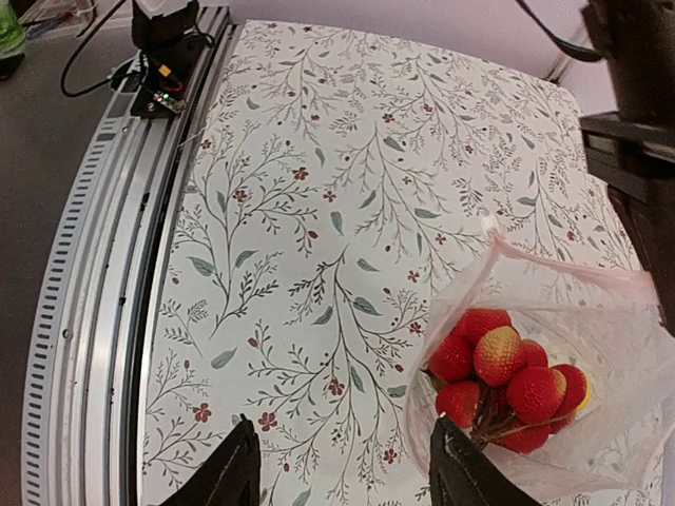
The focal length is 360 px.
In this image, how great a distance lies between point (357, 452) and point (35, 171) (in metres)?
0.54

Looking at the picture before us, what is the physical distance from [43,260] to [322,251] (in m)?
0.33

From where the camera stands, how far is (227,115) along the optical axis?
1.458 feet

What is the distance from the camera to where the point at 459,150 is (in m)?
0.48

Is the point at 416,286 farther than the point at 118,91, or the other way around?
the point at 118,91

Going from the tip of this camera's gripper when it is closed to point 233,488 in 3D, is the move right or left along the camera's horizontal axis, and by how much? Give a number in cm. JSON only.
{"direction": "left", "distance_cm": 2.6}

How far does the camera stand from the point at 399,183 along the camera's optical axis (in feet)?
1.44

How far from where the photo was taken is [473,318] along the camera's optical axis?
0.833ft

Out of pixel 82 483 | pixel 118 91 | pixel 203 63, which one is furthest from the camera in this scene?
pixel 203 63

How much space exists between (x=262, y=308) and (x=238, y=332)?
1.33 inches

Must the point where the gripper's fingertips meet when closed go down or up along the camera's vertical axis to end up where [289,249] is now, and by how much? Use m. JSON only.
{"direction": "up", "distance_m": 0.054}

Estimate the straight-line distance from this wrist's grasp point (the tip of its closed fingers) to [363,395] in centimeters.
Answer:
25.3

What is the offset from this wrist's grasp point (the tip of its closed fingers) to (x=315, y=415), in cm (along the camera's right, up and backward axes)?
(-2.3, -10.3, -22.2)

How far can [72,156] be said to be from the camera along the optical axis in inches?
15.08

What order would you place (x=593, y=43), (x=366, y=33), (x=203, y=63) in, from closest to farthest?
(x=593, y=43)
(x=203, y=63)
(x=366, y=33)

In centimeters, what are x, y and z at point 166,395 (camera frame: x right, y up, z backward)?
(-16.6, -13.9, -29.8)

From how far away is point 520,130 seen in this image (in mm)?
533

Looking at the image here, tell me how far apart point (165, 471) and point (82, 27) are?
0.78 m

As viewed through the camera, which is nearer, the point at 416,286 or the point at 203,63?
the point at 416,286

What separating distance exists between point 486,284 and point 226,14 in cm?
64.8

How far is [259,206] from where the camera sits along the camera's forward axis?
0.40m

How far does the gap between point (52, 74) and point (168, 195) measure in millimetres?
397

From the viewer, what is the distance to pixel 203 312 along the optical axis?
338mm

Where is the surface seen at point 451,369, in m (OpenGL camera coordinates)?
(0.082, -0.086, -0.243)

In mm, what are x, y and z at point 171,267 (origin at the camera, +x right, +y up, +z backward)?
(-176, -17, -351)

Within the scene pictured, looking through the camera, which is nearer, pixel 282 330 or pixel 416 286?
pixel 282 330

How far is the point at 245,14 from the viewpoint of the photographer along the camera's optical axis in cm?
58.2
